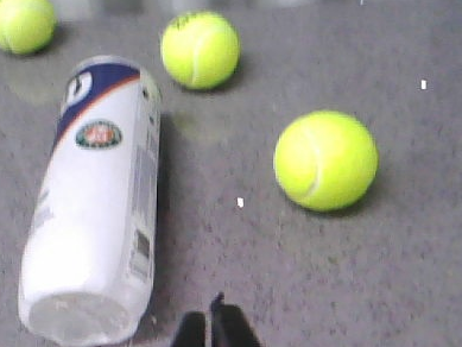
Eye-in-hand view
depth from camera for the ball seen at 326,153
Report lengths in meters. 0.363 meters
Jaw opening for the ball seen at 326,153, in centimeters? 6.6 centimeters
